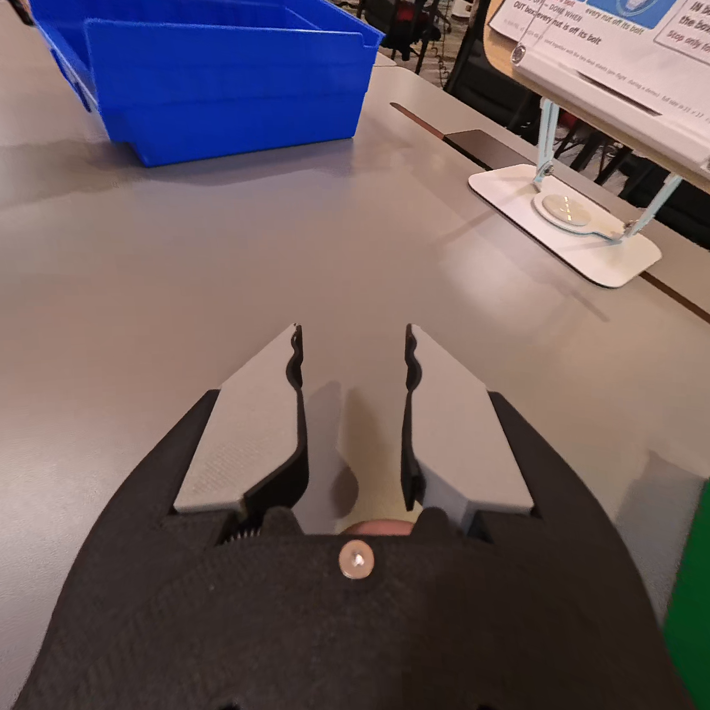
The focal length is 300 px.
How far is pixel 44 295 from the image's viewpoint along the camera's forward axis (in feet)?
0.655

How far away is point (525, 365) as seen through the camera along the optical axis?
241 millimetres

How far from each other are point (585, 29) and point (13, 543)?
0.510 meters

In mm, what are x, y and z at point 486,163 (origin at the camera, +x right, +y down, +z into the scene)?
(196, -286, 445)

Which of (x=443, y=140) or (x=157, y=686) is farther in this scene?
(x=443, y=140)

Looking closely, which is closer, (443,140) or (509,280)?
(509,280)

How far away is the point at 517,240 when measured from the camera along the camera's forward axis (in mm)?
342

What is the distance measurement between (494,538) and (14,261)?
0.322 metres

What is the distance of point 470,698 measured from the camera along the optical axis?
0.121ft

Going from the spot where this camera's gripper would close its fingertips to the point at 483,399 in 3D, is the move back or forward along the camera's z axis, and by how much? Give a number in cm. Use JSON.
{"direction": "back", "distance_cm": 6.4}

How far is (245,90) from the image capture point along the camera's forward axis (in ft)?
0.936

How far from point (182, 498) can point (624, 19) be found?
421 millimetres

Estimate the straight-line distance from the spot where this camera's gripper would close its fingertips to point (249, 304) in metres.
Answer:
0.111

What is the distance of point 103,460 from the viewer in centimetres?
15.4

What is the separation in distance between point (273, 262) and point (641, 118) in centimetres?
30.8

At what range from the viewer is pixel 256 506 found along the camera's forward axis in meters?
0.064

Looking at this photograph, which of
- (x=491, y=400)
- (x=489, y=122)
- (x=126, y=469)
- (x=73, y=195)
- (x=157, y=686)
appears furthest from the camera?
(x=489, y=122)

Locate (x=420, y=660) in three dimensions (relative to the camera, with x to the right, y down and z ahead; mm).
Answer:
(9, 41, 40)

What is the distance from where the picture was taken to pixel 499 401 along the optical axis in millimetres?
89

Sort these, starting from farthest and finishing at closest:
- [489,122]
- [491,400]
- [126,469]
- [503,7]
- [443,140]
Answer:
[489,122] → [443,140] → [503,7] → [126,469] → [491,400]

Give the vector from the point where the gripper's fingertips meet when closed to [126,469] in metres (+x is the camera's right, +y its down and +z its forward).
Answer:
(-0.118, 0.074, 0.002)

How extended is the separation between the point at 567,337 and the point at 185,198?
0.373 meters

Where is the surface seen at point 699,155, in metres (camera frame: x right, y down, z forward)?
(0.243, -0.140, 0.210)

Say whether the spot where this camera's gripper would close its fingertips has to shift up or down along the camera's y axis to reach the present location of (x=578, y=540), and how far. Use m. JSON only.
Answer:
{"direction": "down", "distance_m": 0.050}

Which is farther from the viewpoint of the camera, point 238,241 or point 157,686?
point 238,241

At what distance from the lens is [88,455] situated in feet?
0.507

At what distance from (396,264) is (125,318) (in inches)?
8.63
